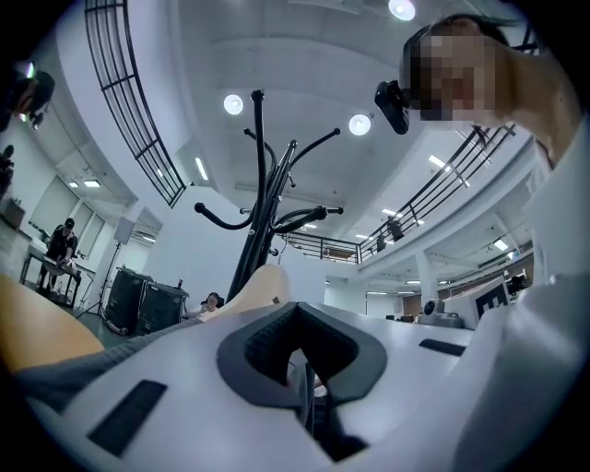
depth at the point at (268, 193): 12.5 in
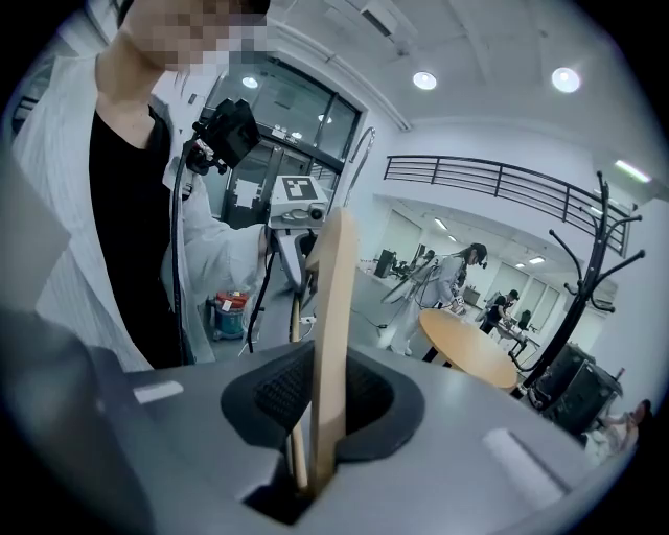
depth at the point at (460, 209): 121.7 in
